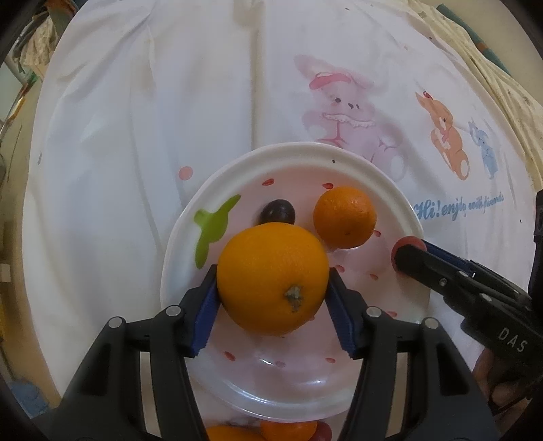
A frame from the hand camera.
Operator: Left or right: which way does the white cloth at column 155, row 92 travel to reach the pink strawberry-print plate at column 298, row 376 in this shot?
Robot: right
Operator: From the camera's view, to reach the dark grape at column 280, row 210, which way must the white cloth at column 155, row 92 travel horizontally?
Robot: right
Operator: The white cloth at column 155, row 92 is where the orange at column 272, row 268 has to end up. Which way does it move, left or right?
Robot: left
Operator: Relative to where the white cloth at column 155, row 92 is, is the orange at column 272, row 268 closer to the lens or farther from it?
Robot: closer
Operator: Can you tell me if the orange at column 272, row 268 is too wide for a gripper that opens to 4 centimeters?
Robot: yes
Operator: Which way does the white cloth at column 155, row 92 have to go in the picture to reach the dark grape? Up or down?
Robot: down
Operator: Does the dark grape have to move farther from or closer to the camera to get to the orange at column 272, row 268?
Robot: closer
